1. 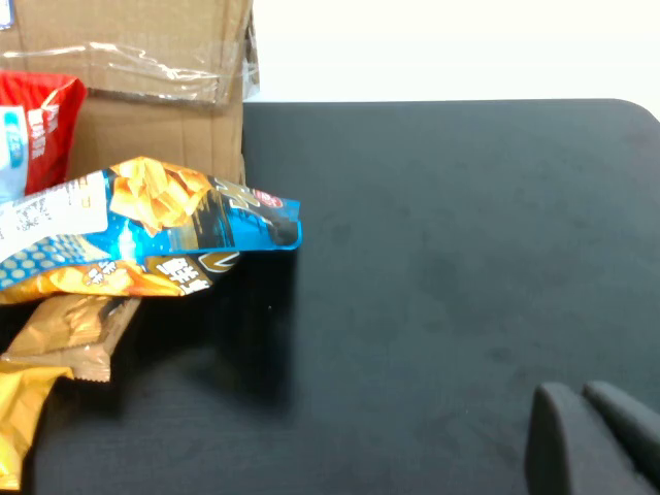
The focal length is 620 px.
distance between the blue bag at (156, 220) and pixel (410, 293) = 6.7 in
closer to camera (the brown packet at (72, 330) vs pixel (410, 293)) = the brown packet at (72, 330)
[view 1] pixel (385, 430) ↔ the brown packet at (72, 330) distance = 7.1 in
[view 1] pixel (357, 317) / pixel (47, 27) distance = 9.7 in
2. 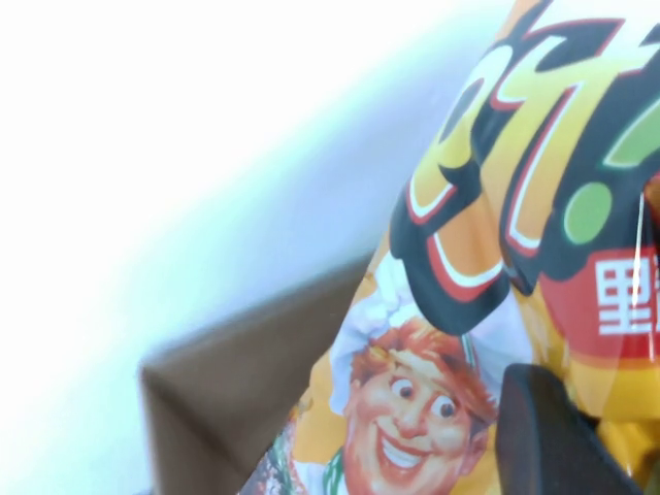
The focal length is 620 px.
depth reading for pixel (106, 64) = 8.5 in
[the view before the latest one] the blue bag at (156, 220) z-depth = 14.2 in
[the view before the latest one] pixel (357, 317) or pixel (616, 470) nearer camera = pixel (616, 470)
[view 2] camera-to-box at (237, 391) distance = 13.4 in
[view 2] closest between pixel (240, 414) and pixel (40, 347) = pixel (40, 347)
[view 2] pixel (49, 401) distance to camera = 12.6 in
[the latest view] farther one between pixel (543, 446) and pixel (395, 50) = pixel (395, 50)
